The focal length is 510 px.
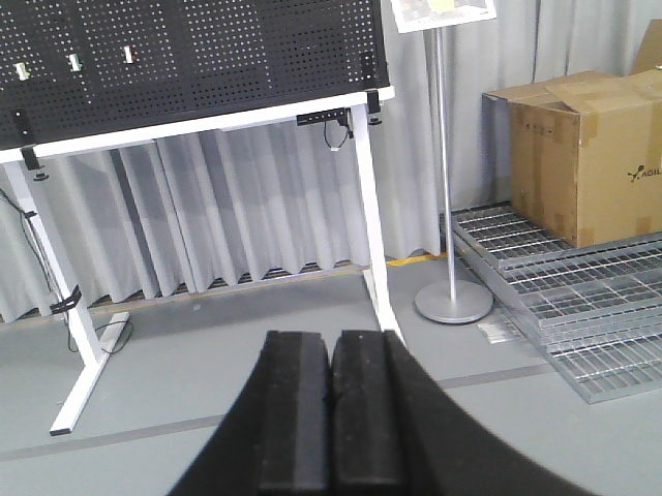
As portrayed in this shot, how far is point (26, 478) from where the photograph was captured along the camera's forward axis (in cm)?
138.5

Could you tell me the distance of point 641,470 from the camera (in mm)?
1142

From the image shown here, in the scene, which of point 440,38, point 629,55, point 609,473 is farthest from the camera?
point 629,55

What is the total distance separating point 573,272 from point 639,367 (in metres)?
0.373

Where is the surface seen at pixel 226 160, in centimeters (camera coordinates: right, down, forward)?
(-40.7, -28.0, 200.4)

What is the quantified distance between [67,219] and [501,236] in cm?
170.4

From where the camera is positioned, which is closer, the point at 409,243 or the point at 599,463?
the point at 599,463

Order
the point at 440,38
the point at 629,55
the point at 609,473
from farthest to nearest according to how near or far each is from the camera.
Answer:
1. the point at 629,55
2. the point at 440,38
3. the point at 609,473

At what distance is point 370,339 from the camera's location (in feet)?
0.376

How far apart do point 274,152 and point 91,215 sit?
2.571ft

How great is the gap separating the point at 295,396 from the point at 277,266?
218.2cm

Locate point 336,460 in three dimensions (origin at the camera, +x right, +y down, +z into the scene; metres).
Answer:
(0.001, 0.035, 0.079)

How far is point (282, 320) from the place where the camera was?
76.18 inches

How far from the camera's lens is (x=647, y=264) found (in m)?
1.691

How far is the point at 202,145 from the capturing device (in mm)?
2002

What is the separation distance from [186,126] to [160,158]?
75.0 cm

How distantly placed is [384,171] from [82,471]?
1452 mm

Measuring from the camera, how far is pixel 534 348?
157.9cm

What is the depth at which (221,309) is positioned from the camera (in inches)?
82.02

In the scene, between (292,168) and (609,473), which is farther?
(292,168)

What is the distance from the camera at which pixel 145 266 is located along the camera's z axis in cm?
215.3

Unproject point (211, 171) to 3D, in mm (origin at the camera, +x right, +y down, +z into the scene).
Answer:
(-474, -245, 2048)
